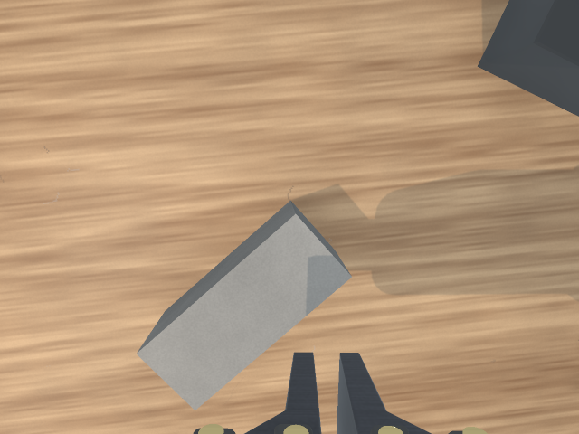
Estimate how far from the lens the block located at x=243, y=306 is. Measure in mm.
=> Approximately 153 millimeters
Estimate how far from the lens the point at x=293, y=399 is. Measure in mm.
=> Approximately 87 millimeters
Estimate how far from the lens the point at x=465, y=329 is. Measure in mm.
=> Approximately 204 millimeters
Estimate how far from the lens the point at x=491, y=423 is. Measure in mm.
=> Approximately 213 millimeters
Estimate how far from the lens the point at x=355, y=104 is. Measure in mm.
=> Approximately 185 millimeters
